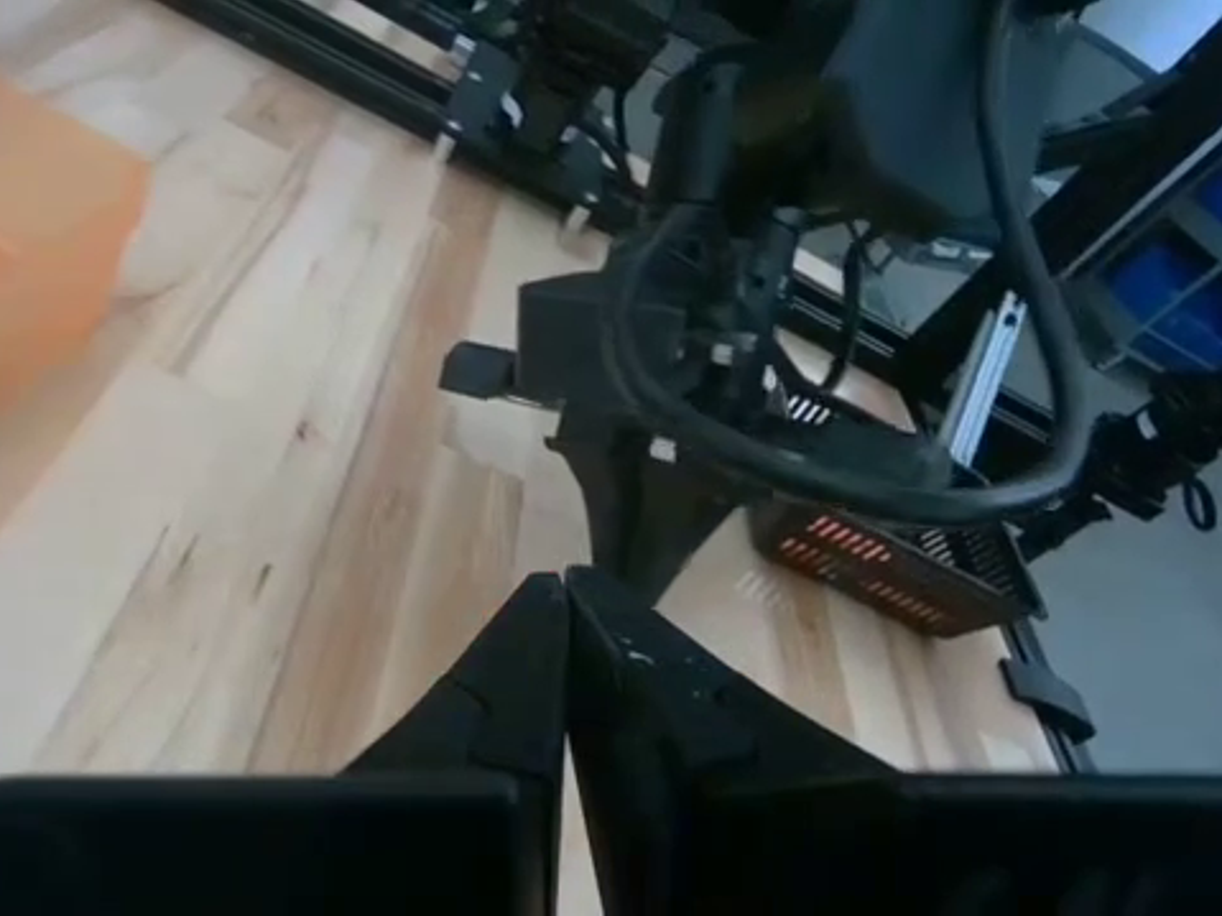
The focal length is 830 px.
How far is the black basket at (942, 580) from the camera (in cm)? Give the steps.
Actual size ≈ 14.0 cm
Opposite edges: (769, 557), (1035, 588)
Size in pixels = √((1035 − 769)² + (588 − 557)²) = 268 px
Distance = focal length × actual size / size in pixels = 830 × 14.0 / 268 = 43.4 cm
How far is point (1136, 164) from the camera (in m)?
0.531
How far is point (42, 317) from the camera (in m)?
0.283
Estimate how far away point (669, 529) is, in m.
0.291
